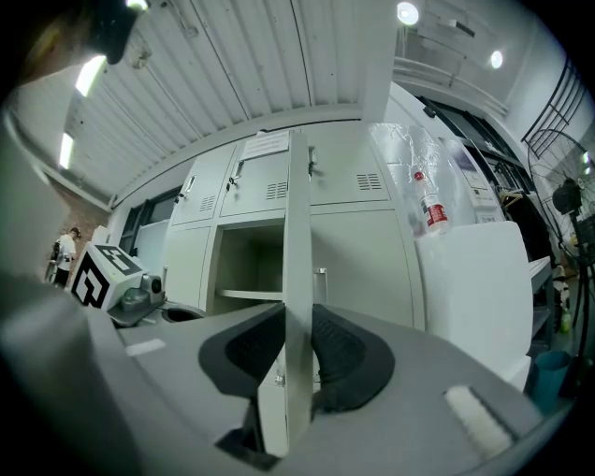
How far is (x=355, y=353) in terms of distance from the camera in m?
0.062

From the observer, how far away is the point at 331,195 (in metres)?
0.392

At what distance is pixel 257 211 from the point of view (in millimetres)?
426

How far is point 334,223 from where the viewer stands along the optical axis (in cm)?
36.4

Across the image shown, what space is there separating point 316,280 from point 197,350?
0.981 ft

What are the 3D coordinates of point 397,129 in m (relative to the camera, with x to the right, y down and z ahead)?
(0.485, -0.532, 0.501)

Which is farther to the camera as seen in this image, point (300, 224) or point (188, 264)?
point (188, 264)

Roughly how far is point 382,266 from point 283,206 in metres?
0.311

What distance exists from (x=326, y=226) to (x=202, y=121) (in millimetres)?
2025

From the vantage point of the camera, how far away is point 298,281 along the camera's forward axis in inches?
4.33

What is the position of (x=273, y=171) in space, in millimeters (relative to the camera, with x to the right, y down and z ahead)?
(-85, -235, 472)

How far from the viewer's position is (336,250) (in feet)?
1.115

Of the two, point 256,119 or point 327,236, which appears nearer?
point 327,236

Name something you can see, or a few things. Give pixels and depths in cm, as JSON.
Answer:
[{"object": "open locker door", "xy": [297, 190], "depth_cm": 12.9}]

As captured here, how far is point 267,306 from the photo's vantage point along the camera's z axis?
0.103 meters

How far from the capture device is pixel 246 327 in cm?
7.2

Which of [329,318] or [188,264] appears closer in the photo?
[329,318]

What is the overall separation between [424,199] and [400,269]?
0.804 feet
